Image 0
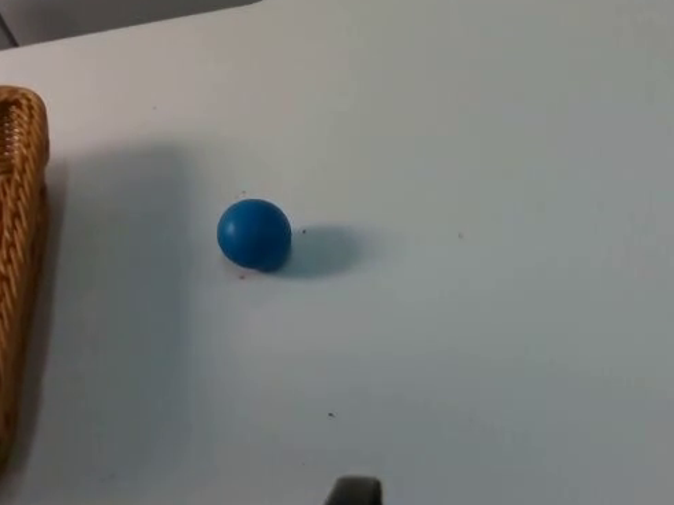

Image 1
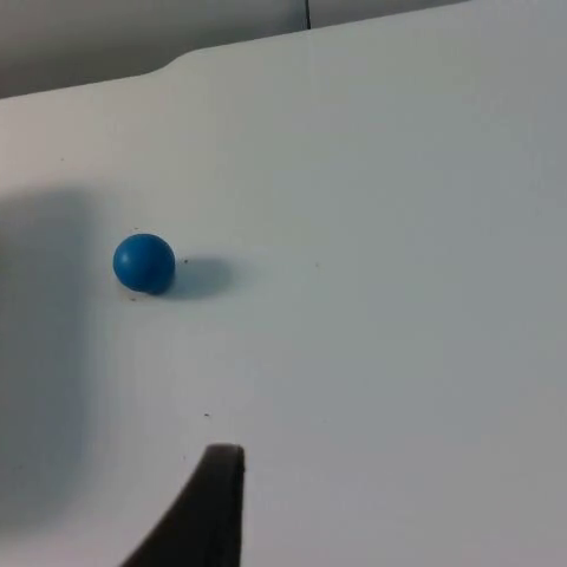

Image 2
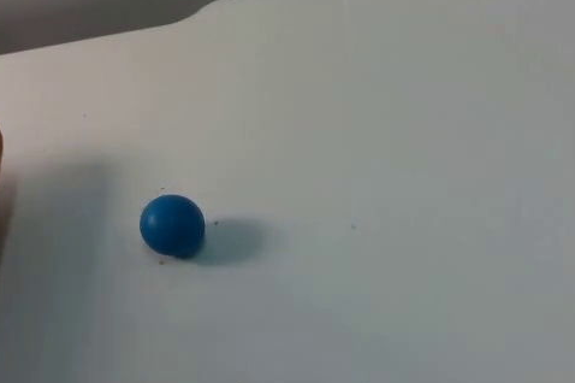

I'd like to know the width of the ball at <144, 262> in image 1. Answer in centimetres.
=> approx. 4.3 centimeters
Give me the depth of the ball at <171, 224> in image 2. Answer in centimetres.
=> approx. 48.0 centimeters
